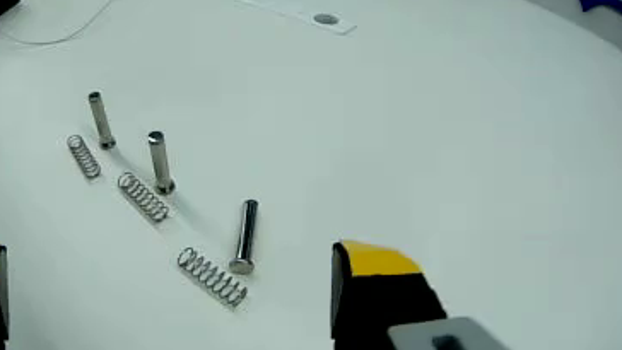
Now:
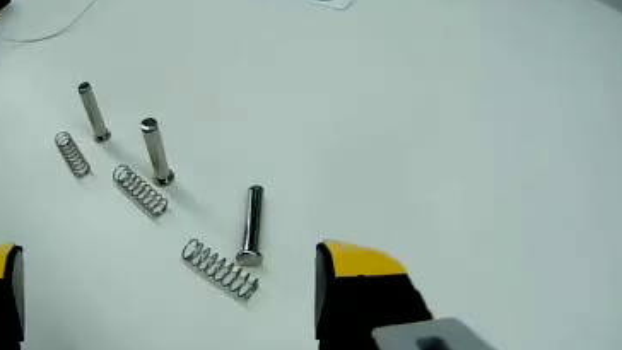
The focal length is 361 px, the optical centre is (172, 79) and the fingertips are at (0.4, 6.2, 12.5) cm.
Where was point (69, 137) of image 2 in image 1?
[81, 140]
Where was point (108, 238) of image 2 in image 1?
[110, 240]
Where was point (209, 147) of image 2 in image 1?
[209, 159]
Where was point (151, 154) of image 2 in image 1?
[155, 164]
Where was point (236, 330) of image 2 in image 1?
[225, 337]
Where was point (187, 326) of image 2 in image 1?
[179, 328]
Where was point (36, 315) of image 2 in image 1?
[20, 314]
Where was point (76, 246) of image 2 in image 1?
[79, 246]
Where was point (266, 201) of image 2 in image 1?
[259, 214]
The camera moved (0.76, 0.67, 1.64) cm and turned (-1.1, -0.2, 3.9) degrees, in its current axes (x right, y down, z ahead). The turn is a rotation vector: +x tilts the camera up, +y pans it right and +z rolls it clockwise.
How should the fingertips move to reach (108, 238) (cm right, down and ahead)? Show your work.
Match in image 1: (110, 240)
Lens distortion: noticeable, but triangulation still works here
Corrected for the turn = (110, 240) rotated by (1.1, 0.2, -3.9) degrees = (123, 235)
Parallax in x = 123 − 108 = 15 px
Pixels from centre = 123 − 172 = -49 px
Depth = (focal length × move right − pixels from centre × move ahead) ÷ parallax = (361 × 0.76 − (-49) × 1.64) ÷ 15 = (274.36 − (-80.36)) ÷ 15 = 354.72 ÷ 15 = 23.6 cm
Right of the camera ≈ -4.5 cm
Down from the camera ≈ 11.2 cm
Offset = (right, down, depth) − fingertips = (-4.5, 11.2, 23.6) − (0.4, 6.2, 12.5) = (-4.9, 5.0, 11.1) cm
Would the fingertips close on that exact spot? no
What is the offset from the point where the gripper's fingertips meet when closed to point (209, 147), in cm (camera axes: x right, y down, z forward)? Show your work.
Match in image 1: (209, 159)
Lens distortion: small
Corrected for the turn = (209, 159) rotated by (1.1, 0.2, -3.9) degrees = (215, 149)
Parallax in x = 215 − 209 = 6 px, too small to triangulate
Depth ≈ 29.3 cm
Right of the camera = (x − centre x) × depth ÷ focal length = (209 − 172) × 29.3 ÷ 361 = 3.0 cm
Down from the camera = (y − centre y) × depth ÷ focal length = (147 − 79) × 29.3 ÷ 361 = 5.5 cm
Offset = (right, down, depth) − fingertips = (3.0, 5.5, 29.3) − (0.4, 6.2, 12.5) = (2.6, -0.7, 16.8) cm
Would the fingertips close on that exact spot? no
